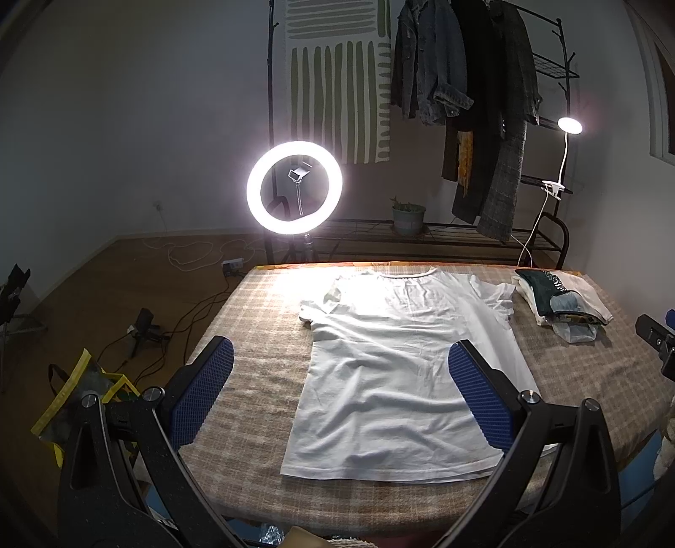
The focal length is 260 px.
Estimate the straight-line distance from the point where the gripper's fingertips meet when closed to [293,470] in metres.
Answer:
0.270

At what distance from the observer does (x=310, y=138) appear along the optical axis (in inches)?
38.24

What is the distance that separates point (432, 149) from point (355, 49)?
0.827 metres

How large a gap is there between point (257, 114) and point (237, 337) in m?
1.454

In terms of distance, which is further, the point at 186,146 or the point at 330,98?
the point at 186,146

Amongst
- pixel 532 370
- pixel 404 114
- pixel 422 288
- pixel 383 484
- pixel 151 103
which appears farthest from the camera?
pixel 151 103

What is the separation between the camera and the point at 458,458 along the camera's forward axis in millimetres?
251

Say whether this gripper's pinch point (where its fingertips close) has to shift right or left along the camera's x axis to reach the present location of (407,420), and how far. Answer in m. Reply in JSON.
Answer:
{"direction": "right", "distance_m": 0.099}

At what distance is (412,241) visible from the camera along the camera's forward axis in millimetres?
1092

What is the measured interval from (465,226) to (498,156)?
0.520m

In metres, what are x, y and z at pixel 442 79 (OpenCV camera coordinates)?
(0.334, -0.609, 0.627)

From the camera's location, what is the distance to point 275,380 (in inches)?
16.17

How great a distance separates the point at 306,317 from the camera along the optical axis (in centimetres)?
53.9

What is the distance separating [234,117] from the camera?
140.0 cm

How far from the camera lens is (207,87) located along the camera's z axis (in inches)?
50.49

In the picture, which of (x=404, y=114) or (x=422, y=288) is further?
(x=404, y=114)

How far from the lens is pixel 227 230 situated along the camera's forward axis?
1.837m

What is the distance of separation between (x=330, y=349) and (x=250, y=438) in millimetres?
215

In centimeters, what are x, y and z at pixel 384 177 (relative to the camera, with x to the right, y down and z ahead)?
(28.7, -56.6, 153.7)

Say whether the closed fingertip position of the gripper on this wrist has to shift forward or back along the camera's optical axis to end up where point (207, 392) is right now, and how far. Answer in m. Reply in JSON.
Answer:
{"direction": "back", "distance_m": 0.049}

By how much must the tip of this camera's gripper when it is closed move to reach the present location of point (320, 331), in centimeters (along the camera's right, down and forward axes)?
(-3.4, 8.9, 36.0)

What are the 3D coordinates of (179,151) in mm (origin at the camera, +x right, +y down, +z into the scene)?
(-1190, -867, 1536)

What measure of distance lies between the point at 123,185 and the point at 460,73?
2.628 meters

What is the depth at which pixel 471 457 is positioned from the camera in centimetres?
24.7

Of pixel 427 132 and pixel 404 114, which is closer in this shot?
pixel 404 114

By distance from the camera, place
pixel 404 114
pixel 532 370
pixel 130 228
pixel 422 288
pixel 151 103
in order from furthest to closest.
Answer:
pixel 130 228 → pixel 151 103 → pixel 404 114 → pixel 422 288 → pixel 532 370

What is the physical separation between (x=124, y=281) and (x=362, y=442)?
177.8 cm
